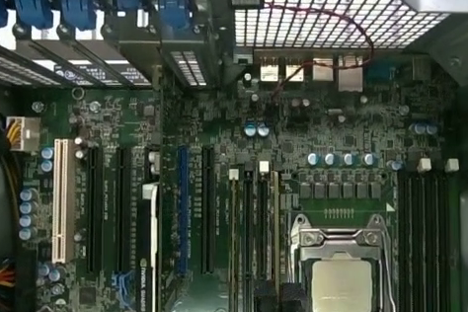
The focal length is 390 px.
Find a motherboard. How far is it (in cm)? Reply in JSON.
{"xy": [176, 203], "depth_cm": 25.2}
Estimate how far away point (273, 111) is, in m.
0.29
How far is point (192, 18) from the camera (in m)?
0.18
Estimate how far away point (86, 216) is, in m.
0.28
